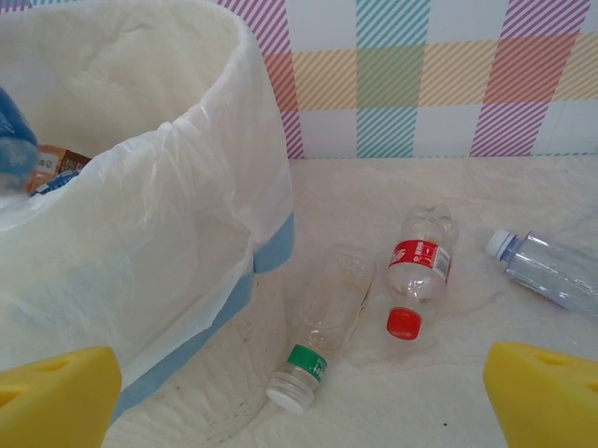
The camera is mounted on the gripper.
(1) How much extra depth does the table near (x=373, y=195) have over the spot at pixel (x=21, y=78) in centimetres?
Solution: approx. 24.7 centimeters
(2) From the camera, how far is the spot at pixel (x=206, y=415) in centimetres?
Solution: approx. 26.9 centimeters
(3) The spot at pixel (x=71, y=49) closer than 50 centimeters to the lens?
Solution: yep
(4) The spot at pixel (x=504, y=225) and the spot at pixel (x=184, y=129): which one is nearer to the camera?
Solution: the spot at pixel (x=184, y=129)
